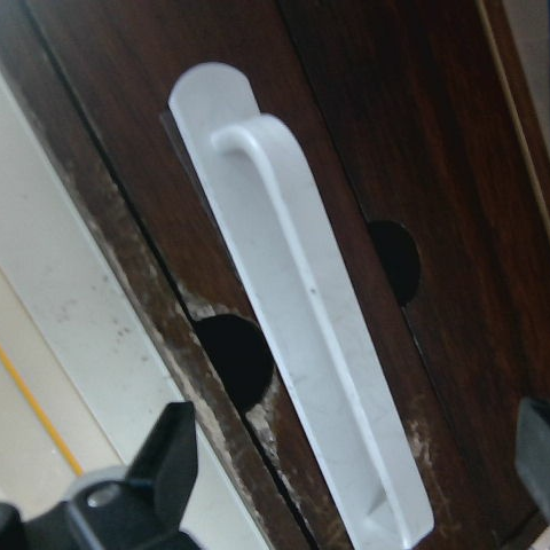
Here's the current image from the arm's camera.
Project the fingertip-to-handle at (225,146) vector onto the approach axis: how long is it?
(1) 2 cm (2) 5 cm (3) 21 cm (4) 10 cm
1
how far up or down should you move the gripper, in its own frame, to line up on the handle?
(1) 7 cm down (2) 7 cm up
2
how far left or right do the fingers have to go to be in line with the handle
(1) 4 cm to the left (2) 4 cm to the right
1
